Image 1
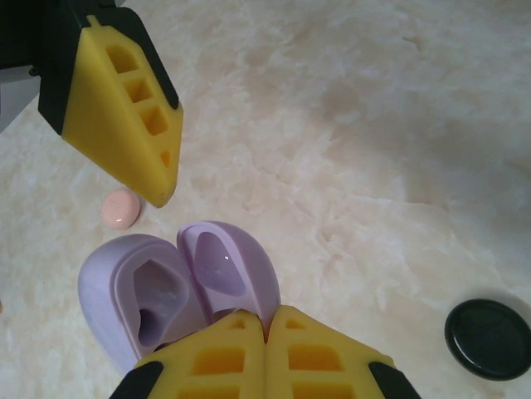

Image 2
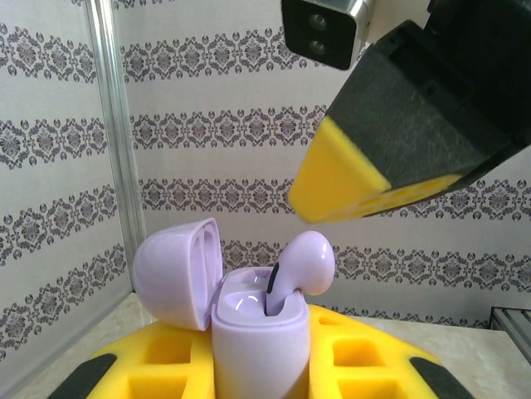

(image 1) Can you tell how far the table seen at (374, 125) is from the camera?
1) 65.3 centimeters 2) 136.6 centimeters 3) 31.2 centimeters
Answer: 3
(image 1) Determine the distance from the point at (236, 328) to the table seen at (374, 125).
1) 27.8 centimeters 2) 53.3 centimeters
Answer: 1
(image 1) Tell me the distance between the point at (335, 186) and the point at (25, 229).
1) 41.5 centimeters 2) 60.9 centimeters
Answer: 1
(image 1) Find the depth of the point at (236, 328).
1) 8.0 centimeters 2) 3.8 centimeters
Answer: 1
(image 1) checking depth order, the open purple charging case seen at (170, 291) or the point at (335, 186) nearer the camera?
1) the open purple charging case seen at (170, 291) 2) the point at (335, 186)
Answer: 1
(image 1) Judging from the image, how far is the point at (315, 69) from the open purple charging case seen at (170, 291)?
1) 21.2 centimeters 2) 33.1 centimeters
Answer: 2
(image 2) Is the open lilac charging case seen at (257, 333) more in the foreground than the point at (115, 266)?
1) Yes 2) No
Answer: 1
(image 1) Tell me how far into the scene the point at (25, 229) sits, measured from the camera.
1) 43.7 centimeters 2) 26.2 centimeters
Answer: 1
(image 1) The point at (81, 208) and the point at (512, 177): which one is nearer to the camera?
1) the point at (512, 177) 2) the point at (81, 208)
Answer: 1
